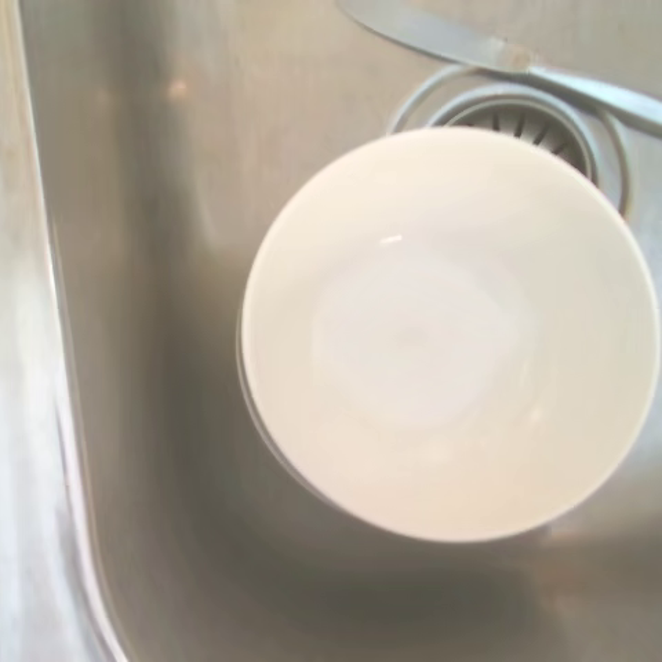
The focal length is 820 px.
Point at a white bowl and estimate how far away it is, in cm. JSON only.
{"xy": [451, 333], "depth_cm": 34.0}
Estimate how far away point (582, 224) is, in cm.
31.3
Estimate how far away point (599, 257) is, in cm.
31.4
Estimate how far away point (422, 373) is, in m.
0.339
